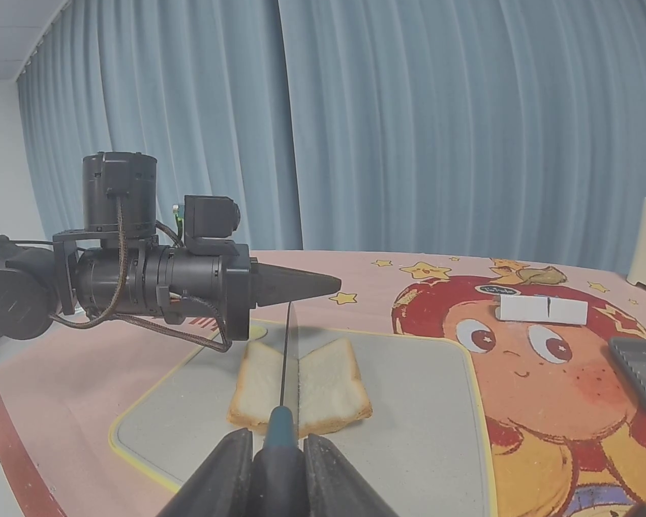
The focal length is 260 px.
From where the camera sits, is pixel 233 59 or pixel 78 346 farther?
pixel 233 59

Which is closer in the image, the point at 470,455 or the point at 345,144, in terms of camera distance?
the point at 470,455

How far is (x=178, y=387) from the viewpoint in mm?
184

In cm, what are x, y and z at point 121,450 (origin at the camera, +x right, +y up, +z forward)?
(-13.6, -12.9, 11.8)

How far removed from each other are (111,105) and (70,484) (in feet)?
6.417

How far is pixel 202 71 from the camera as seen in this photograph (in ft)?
3.389

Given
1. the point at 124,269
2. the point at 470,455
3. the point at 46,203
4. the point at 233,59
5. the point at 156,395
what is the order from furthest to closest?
the point at 46,203 → the point at 233,59 → the point at 156,395 → the point at 124,269 → the point at 470,455

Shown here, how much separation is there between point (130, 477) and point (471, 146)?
1108 millimetres

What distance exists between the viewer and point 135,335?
271 millimetres

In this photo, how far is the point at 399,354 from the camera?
0.223 meters

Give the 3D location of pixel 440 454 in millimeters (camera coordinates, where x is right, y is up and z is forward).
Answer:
(75, -111, 125)

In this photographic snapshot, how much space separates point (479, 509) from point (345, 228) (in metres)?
1.007

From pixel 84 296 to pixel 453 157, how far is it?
1071 millimetres

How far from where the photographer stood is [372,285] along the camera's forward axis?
0.382m

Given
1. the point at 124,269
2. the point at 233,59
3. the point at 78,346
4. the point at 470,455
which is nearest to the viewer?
the point at 470,455

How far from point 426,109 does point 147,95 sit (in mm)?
1373

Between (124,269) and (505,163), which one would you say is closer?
(124,269)

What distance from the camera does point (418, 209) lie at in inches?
38.30

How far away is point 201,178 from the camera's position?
1222mm

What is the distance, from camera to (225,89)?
3.322 ft

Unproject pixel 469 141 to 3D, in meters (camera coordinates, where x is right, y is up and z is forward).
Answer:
(0.506, 0.411, 0.844)

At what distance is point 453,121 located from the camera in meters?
0.869

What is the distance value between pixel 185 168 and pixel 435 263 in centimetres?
129.3
